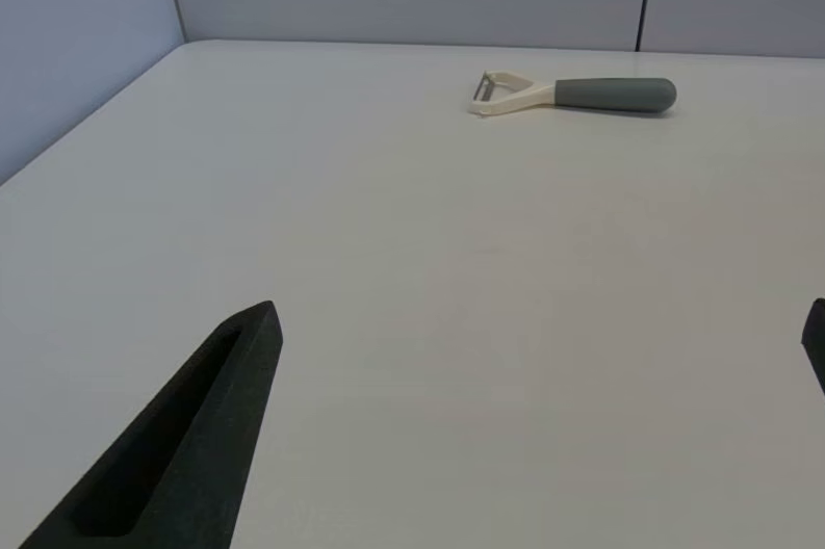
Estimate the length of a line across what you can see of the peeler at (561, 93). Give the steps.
Actual size ≈ 14.4 cm
Edge pixels: (474, 93), (675, 93)
Size in pixels = 675 - 474 = 201 px
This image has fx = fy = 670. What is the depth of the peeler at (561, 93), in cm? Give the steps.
Distance from the camera = focal length · actual size / size in pixels = 670 · 14.4 / 201 = 48.0 cm
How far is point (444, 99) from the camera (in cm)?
49.6
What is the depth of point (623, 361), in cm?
28.1
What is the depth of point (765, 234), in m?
0.361
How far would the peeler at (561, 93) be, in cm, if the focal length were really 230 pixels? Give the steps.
Distance from the camera = focal length · actual size / size in pixels = 230 · 14.4 / 201 = 16.5 cm
